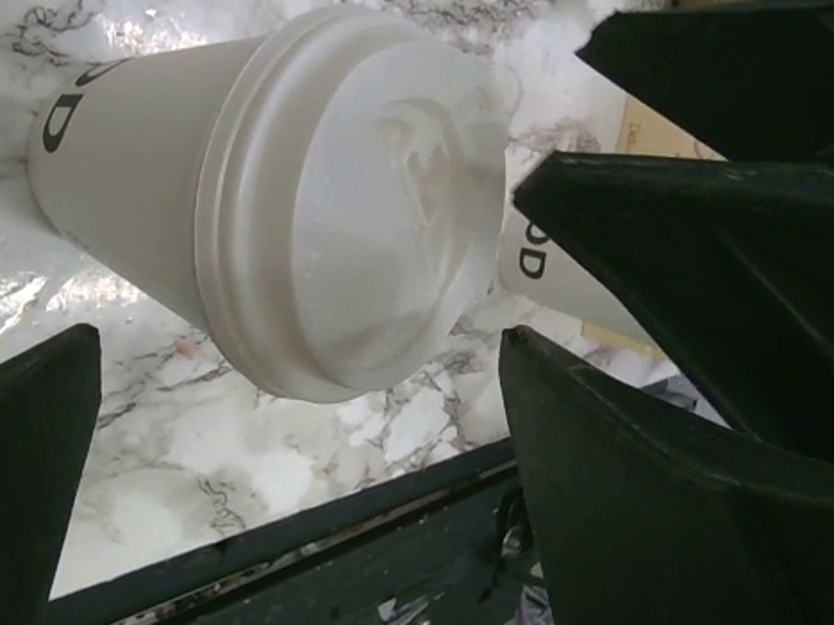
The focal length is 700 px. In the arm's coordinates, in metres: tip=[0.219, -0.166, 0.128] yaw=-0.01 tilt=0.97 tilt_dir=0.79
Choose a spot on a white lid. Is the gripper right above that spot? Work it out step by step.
White lid: at (350, 211)
Going straight down, the gripper lands at: (299, 339)
Error right in the image ≈ 0.006 m
Error up in the image ≈ 0.028 m
Image right, in the arm's axes = (cos(yaw), sin(yaw)) = (cos(-0.01), sin(-0.01)) = (1.000, -0.010)
Image up, in the arm's axes = (-sin(yaw), cos(yaw)) = (0.010, 1.000)
Move = error right · image right + error up · image up = 0.006 · (1.000, -0.010) + 0.028 · (0.010, 1.000) = (0.006, 0.028) m
Goal = tip + move = (0.219, -0.166) + (0.006, 0.028) = (0.225, -0.138) m
Length of the move = √(0.006² + 0.028²) = 0.029 m
Lined up (within 0.02 m)? 0.029 ≥ 0.02, so no
